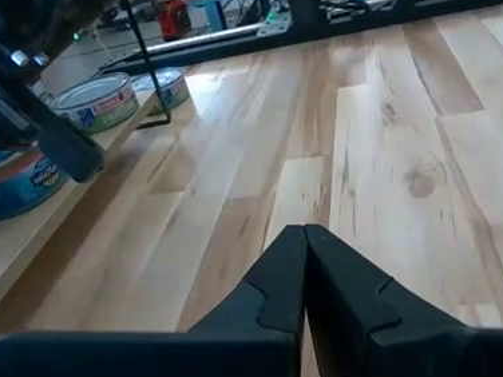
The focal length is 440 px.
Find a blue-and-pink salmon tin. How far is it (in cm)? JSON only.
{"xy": [2, 191], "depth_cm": 31.4}
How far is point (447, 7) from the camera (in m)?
0.612
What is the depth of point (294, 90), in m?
0.521
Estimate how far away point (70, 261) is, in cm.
34.0
